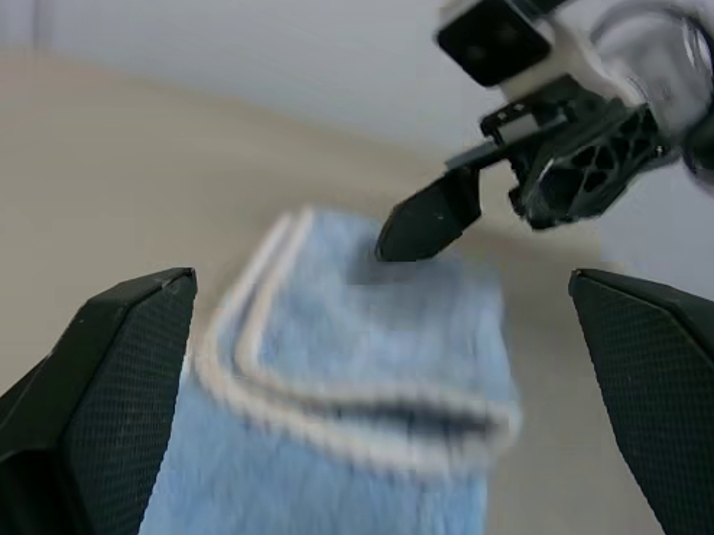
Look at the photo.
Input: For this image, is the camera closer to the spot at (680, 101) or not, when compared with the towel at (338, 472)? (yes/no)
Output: no
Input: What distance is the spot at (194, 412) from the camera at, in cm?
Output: approx. 18.3 cm
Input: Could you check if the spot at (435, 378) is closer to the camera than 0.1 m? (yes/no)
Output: no
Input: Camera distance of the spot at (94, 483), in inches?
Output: approx. 2.5 in
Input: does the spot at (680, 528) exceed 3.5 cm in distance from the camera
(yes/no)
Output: yes
